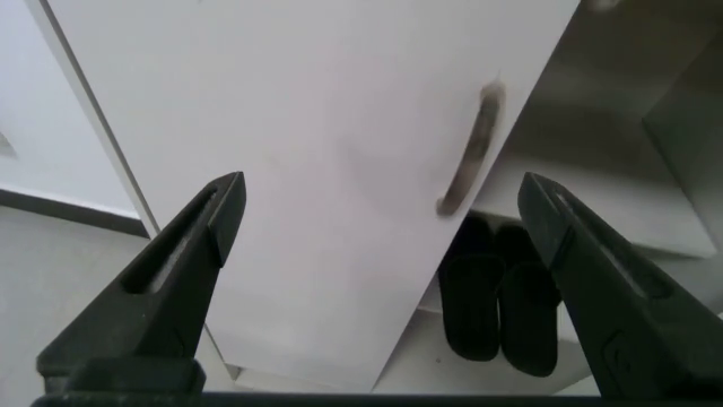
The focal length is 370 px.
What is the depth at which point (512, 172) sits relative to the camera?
1.198 ft

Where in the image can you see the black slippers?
[496,300]
